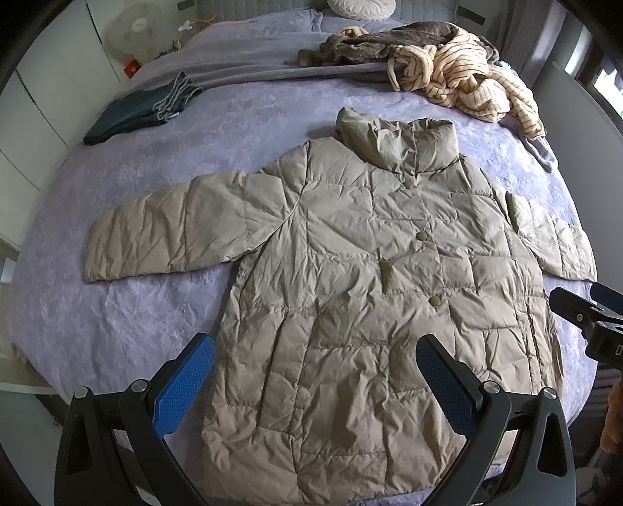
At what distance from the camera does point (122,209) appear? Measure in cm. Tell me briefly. The z-distance from the camera to point (122,209) is 33.7 cm.
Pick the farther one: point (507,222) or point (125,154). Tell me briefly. Out of point (507,222) and point (125,154), the one further from the camera is point (125,154).
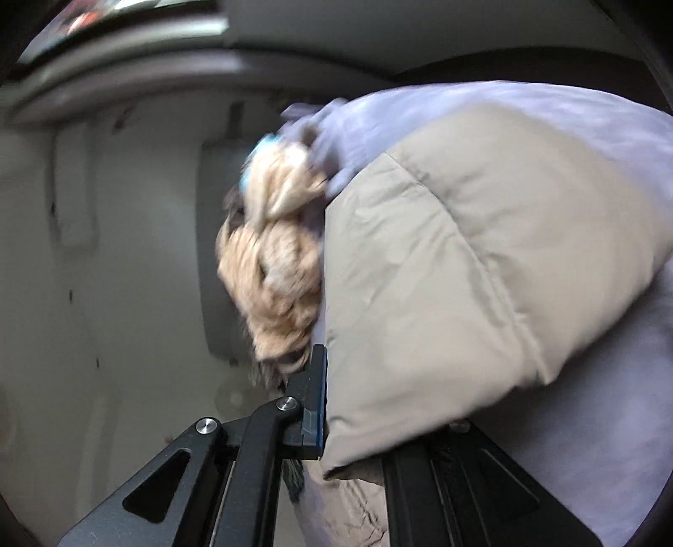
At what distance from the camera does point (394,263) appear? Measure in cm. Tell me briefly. The z-distance from the camera to point (394,263) is 10.8 cm.
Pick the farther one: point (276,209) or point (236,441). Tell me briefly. Out of point (276,209) and point (236,441), the one further from the camera is point (276,209).
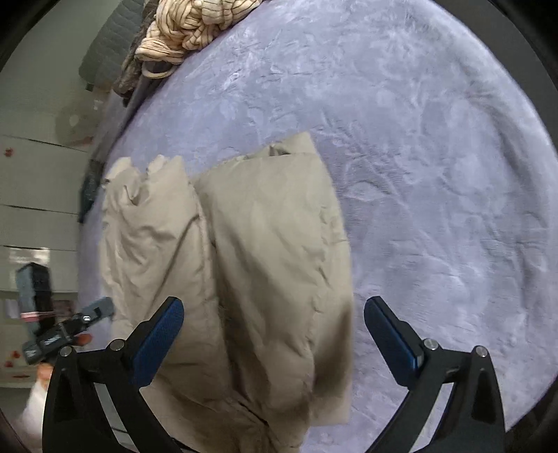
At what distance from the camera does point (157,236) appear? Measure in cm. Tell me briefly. The z-distance from the camera to point (157,236) is 12.4 cm.
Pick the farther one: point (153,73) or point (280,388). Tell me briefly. Out of point (153,73) and point (280,388), the one further from the camera is point (153,73).
